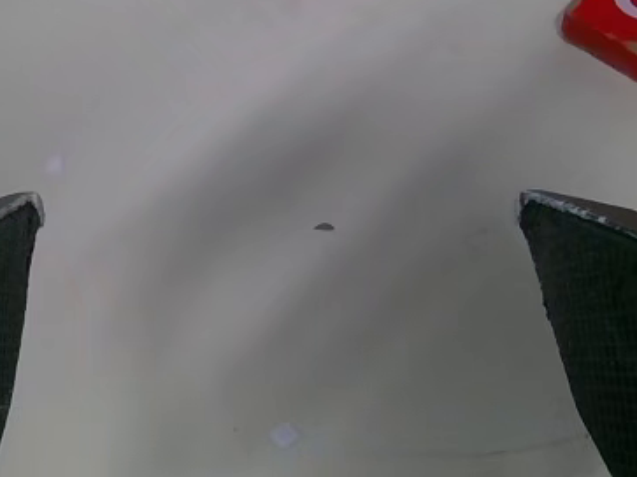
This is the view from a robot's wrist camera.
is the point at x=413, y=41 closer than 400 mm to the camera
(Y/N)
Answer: Y
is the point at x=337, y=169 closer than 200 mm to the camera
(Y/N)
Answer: Y
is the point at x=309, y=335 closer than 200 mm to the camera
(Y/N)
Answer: Y
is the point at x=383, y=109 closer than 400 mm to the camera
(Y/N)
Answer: Y
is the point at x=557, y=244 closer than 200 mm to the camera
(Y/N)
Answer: Y
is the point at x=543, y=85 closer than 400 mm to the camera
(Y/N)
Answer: Y
